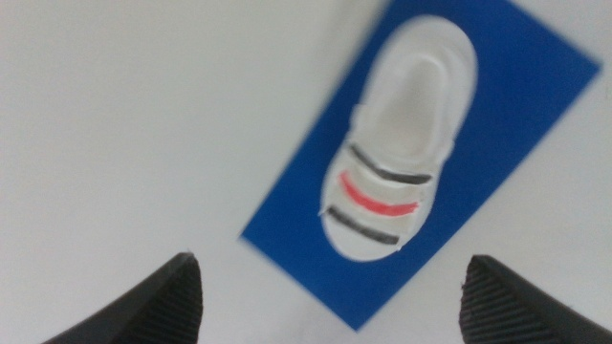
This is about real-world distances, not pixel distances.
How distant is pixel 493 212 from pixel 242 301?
170mm

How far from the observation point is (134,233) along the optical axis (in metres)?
0.30

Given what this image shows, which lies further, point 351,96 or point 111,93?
point 111,93

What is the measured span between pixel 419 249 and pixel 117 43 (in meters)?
0.22

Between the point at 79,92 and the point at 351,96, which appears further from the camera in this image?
the point at 79,92

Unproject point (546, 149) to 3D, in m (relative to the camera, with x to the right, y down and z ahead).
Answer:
(0.124, -0.011, 0.225)

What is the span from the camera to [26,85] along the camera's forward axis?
0.968 ft

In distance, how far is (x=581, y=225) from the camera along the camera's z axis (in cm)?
23.4

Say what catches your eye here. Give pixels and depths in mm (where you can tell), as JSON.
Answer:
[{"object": "sole", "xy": [402, 143]}, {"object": "mat", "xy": [521, 115], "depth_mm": 225}]

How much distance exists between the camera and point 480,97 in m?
0.23

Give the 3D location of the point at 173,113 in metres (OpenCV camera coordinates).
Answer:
(-0.083, -0.036, 0.270)

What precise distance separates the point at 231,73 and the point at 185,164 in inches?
2.69

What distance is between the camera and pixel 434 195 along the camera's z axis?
0.25 m

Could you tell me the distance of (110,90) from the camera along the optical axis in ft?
0.91

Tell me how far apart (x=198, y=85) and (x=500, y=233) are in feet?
0.64

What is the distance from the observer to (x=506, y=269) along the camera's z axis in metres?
0.11

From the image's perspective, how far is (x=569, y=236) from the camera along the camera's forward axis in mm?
237
